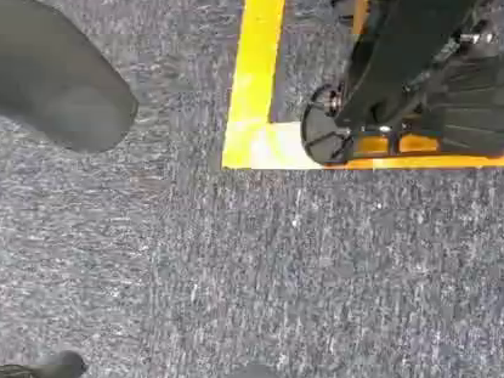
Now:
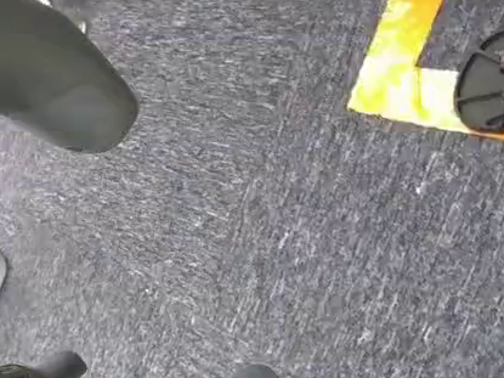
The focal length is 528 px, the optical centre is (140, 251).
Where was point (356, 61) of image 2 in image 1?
[220, 127]
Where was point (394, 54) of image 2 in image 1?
[248, 116]
